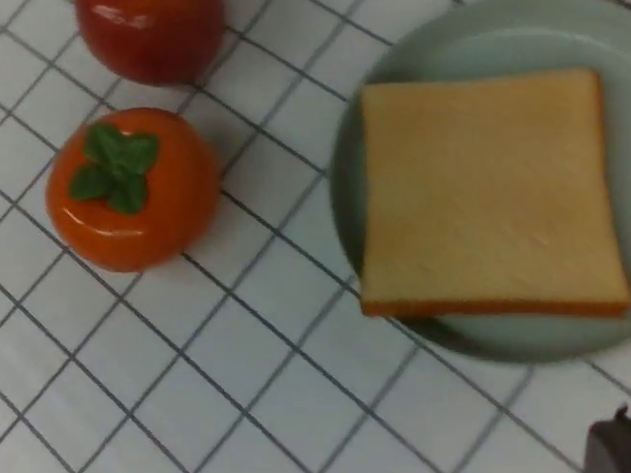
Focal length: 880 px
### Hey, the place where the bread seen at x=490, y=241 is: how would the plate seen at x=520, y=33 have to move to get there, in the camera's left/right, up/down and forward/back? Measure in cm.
left 2.9 centimeters, then down 11.2 centimeters, then back 6.2 centimeters

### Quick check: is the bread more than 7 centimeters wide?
yep

